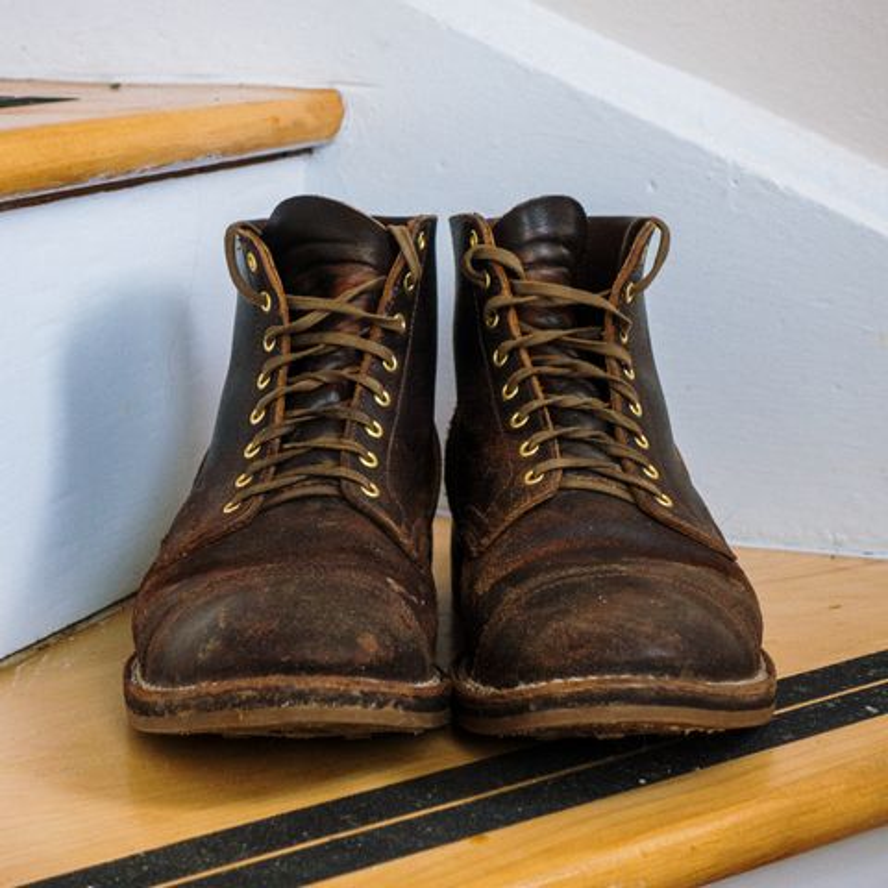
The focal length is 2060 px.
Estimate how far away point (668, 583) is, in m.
0.72
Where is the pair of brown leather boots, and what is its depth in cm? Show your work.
Pixel: (520, 496)
Edges: (204, 468), (720, 535)
Apparent size = sqrt((720 - 204)**2 + (535 - 468)**2) = 520 px
Physical size ~ 19.0 cm
Depth = focal length * physical size / apparent size = 2060 * 19.0 / 520 = 75.3 cm
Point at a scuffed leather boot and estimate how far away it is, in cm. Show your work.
Pixel: (583, 498)
Edges: (520, 206), (631, 731)
Apparent size = sqrt((631 - 520)**2 + (731 - 206)**2) = 537 px
Physical size ~ 19.7 cm
Depth = focal length * physical size / apparent size = 2060 * 19.7 / 537 = 75.6 cm
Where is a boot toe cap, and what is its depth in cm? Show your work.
Pixel: (282, 629)
Edges: (137, 633), (419, 629)
Apparent size = sqrt((419 - 137)**2 + (633 - 629)**2) = 282 px
Physical size ~ 9.5 cm
Depth = focal length * physical size / apparent size = 2060 * 9.5 / 282 = 69.4 cm
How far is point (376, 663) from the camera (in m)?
0.69
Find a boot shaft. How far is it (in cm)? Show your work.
Pixel: (326, 376)
Edges: (293, 505), (356, 213)
Apparent size = sqrt((356 - 293)**2 + (505 - 213)**2) = 299 px
Physical size ~ 11.3 cm
Depth = focal length * physical size / apparent size = 2060 * 11.3 / 299 = 77.9 cm
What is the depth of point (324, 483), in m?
0.75
